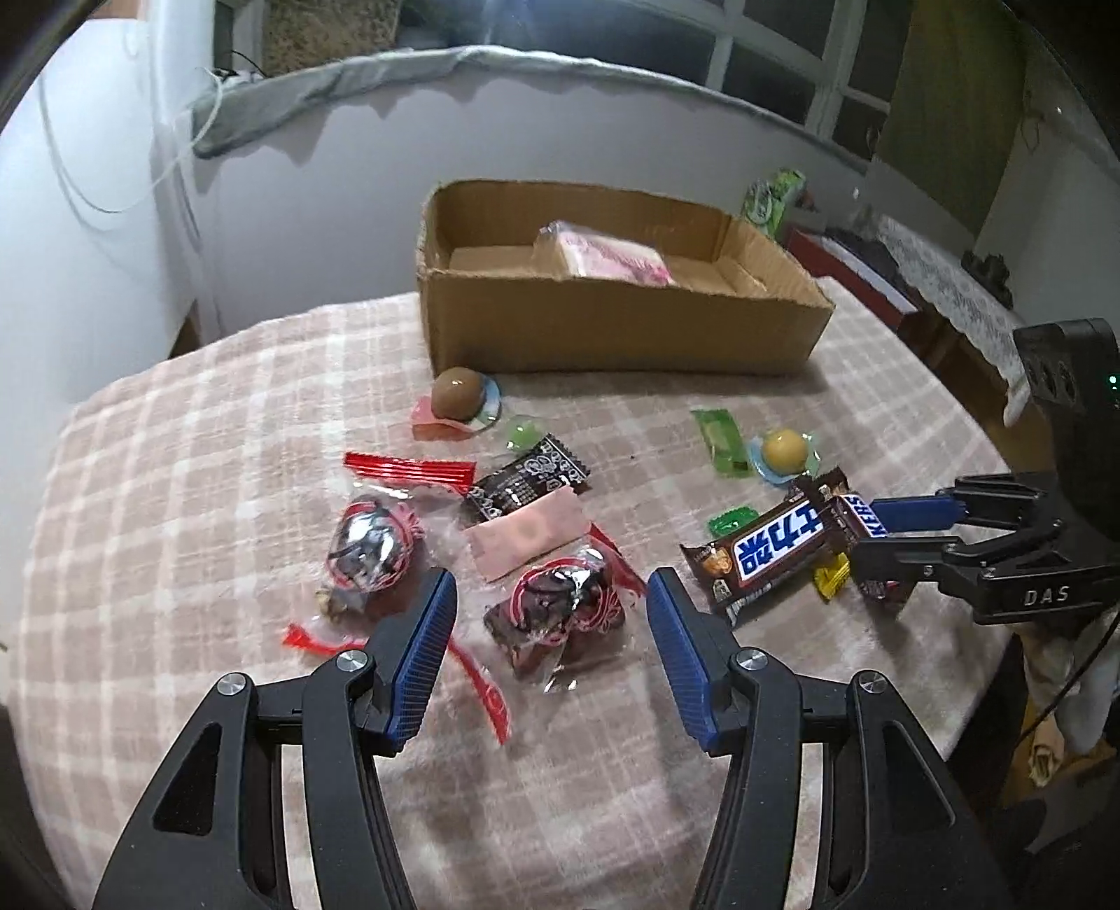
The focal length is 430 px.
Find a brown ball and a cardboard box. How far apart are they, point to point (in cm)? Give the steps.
Brown ball: at (456, 390), depth ≈ 20.3 cm
Cardboard box: at (744, 308), depth ≈ 20.8 cm
Offset across the image ≈ 15.9 cm
Depth offset = 20.8 - 20.3 = 0.5 cm
Total distance = sqrt(offset across the image^2 + depth offset^2) = sqrt(15.9^2 + 0.5^2) = 15.9 cm
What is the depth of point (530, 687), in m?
0.137
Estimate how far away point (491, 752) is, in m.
0.120
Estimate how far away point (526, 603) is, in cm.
12.9
